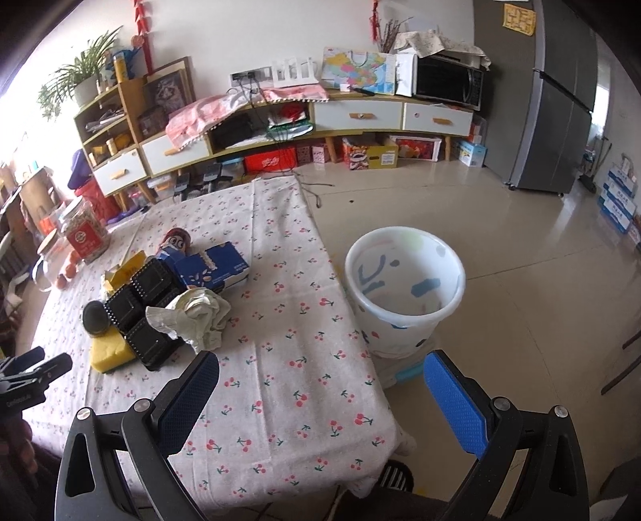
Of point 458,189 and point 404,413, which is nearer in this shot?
point 404,413

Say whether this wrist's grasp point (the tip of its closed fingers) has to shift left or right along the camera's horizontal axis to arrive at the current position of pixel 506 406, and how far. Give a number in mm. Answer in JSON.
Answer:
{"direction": "right", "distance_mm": 61}

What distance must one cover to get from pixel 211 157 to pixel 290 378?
4.089 feet

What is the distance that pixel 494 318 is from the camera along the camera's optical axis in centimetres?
61.8

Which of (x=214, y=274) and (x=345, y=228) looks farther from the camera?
(x=345, y=228)

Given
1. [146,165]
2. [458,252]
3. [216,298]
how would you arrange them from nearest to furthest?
[216,298] < [458,252] < [146,165]

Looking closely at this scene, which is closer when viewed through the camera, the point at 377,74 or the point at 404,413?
the point at 404,413

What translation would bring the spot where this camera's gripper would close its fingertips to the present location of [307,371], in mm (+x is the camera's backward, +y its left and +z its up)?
(-124, 18, -60)

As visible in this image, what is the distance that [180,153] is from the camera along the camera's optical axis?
1002 millimetres

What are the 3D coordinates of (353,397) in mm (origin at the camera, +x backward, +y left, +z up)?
(-235, -32, -119)

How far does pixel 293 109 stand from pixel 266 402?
1.322 m

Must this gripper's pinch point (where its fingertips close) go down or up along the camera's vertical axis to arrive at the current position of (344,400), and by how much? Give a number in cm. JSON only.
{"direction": "down", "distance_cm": 8.5}

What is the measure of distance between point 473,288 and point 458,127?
42.51 inches

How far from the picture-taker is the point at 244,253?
37.7 cm

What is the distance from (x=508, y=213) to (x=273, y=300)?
4.134ft

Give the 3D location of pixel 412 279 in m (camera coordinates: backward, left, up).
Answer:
(-0.480, -0.184, 0.005)

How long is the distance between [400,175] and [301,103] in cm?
65.0

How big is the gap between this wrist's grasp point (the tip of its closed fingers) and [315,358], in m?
0.145

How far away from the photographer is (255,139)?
109.1cm

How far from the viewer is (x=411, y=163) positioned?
127.8cm

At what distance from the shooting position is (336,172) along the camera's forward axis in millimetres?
1209

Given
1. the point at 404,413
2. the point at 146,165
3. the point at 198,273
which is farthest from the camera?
the point at 146,165

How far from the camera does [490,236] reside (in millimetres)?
851

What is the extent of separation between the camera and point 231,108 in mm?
909

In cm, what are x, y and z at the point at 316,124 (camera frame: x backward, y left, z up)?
(-105.5, 2.9, 79.3)

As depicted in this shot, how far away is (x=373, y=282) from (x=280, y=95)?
1039 mm

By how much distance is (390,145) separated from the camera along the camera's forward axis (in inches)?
45.29
